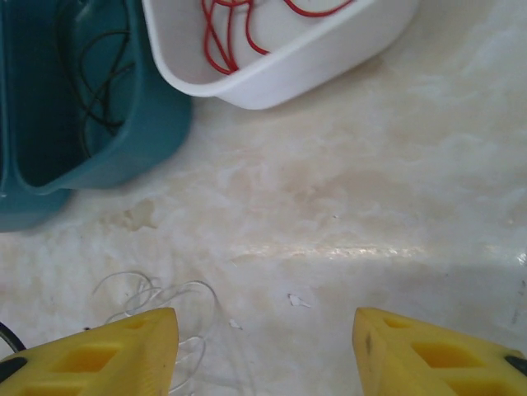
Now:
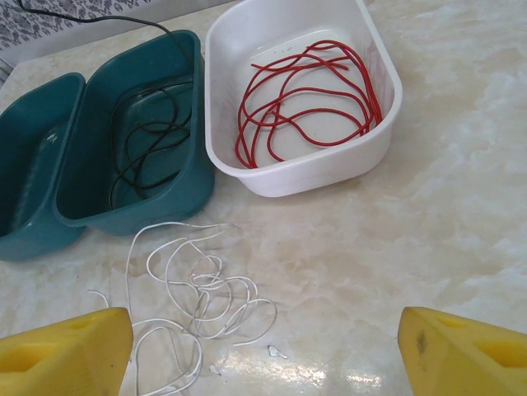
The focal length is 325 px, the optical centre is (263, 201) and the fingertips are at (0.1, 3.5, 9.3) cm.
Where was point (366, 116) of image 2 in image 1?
out of view
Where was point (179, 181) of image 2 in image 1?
[134, 118]
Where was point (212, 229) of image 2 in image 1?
[202, 163]
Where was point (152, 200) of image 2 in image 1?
[115, 147]
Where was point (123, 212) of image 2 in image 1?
[94, 164]
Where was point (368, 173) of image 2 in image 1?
[392, 46]
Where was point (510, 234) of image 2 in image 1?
out of view
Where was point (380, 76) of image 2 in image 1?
out of view
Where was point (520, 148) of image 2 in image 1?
out of view
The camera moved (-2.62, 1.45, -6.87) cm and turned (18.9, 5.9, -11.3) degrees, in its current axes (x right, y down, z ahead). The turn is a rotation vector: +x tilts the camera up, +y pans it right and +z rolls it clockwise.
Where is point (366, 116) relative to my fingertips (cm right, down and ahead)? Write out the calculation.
Same point in image 1: out of view, so can't triangulate
Depth ≈ 30.0 cm
Right of the camera = (x - centre x) · depth / focal length = (366 - 263) · 30.0 / 325 = 9.5 cm
Down from the camera = (y - centre y) · depth / focal length = (116 - 201) · 30.0 / 325 = -7.8 cm
Offset = (right, down, depth) - fingertips = (9.5, -7.8, 30.0) - (0.1, 3.5, 9.3) = (9.4, -11.3, 20.7) cm
Would the fingertips close on that exact spot? no
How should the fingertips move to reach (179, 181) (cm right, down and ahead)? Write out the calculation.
Same point in image 1: (134, 118)
Lens distortion: small
Corrected for the turn = (134, 118) rotated by (-18.9, -5.9, 11.3) degrees = (108, 198)
Parallax in x = 108 - 179 = -71 px
Pixels from centre = 108 - 263 = -155 px
Depth = (focal length · move right - pixels from centre · move ahead) / parallax = (325 · (-2.62) - (-155) · (-6.87)) / (-71) = (-851.5 - 1064.85) / (-71) = -1916.35 / (-71) = 27.0 cm
Right of the camera = (x - centre x) · depth / focal length = (179 - 263) · 27.0 / 325 = -7.0 cm
Down from the camera = (y - centre y) · depth / focal length = (181 - 201) · 27.0 / 325 = -1.7 cm
Offset = (right, down, depth) - fingertips = (-7.0, -1.7, 27.0) - (0.1, 3.5, 9.3) = (-7.1, -5.2, 17.7) cm
Would the fingertips close on that exact spot? no
